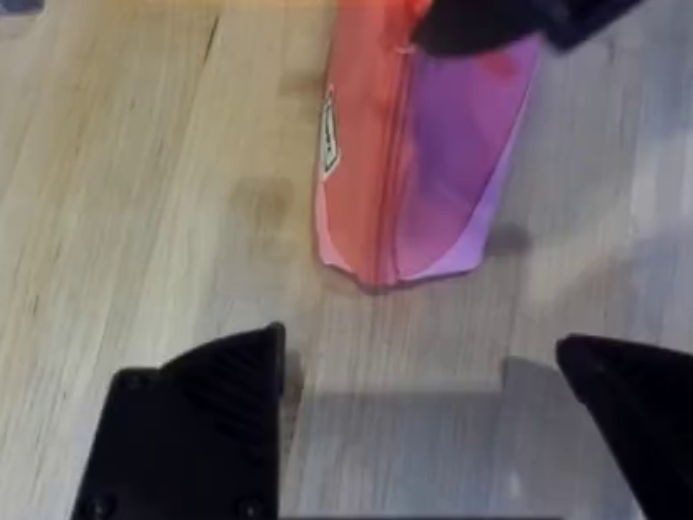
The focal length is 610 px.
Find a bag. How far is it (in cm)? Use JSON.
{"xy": [422, 111], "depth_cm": 22.7}
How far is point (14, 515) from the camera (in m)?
0.30
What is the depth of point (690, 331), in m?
0.28
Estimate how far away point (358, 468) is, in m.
0.28
